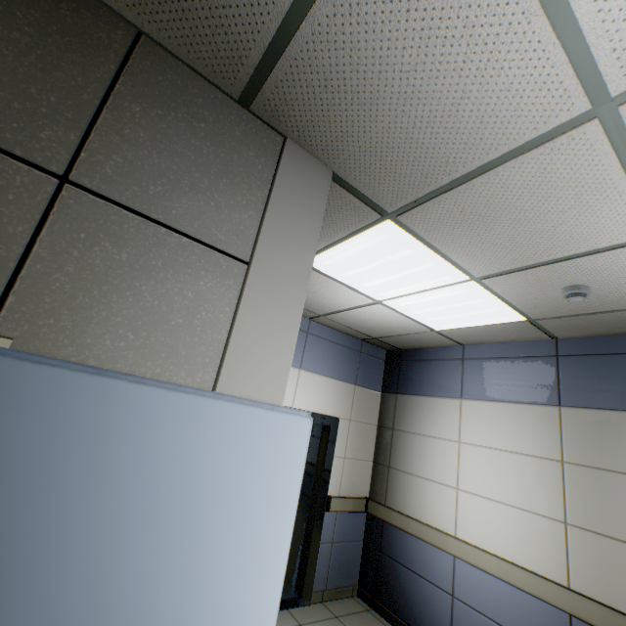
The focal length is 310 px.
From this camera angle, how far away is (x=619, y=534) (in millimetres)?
2473

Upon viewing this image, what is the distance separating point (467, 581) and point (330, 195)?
395 centimetres

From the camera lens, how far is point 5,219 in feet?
2.94

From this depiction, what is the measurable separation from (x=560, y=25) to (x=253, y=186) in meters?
1.15

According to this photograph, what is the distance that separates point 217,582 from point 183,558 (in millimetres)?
133

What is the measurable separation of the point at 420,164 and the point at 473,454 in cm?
332

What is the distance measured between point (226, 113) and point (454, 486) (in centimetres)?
412

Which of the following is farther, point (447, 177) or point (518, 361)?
point (518, 361)

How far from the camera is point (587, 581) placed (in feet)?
8.29

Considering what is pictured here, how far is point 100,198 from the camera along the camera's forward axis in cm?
104

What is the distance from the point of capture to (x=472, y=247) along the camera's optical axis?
6.75 ft

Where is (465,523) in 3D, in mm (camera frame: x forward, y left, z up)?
(3359, -1632, -2262)

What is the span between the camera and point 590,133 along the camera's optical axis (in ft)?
4.00

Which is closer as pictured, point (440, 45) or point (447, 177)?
point (440, 45)

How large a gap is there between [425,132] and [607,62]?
574 mm

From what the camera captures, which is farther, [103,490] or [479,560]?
[479,560]

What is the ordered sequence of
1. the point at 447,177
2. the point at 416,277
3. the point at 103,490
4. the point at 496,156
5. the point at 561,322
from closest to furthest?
1. the point at 103,490
2. the point at 496,156
3. the point at 447,177
4. the point at 416,277
5. the point at 561,322

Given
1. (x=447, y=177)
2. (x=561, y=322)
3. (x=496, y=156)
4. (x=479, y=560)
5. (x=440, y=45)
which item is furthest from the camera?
(x=479, y=560)

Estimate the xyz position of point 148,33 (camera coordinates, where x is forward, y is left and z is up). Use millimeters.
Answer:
(1187, 625, 1059)

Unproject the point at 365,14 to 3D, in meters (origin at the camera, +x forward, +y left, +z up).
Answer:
(1.00, -0.17, 0.96)

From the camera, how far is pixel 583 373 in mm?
2986

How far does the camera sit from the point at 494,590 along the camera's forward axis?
298cm

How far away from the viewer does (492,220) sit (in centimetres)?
178
